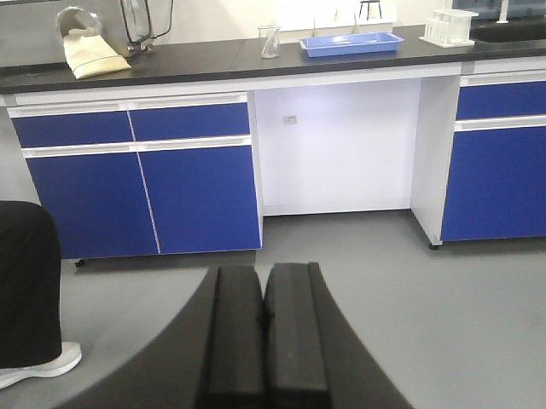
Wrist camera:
<question>Which is closer to the camera if you compare the white shoe @ [60, 362] and the spot at [483, 290]?</question>
<answer>the white shoe @ [60, 362]</answer>
<question>Which is closer to the camera if you compare the spot at [350, 244] and the spot at [37, 23]?</question>
<answer>the spot at [37, 23]</answer>
<question>Which is closer to the camera if you compare the spot at [281, 162] and the spot at [86, 53]?</question>
<answer>the spot at [86, 53]</answer>
<question>Range to the spot at [13, 198]?</question>
<answer>approximately 5.8 feet</answer>
<question>how far away is the spot at [293, 143] from the camera in this shot</question>
<answer>approximately 5.8 feet</answer>
<question>From the spot at [281, 162], how far is the white shoe @ [60, 362]?</question>
<answer>approximately 3.6 feet</answer>
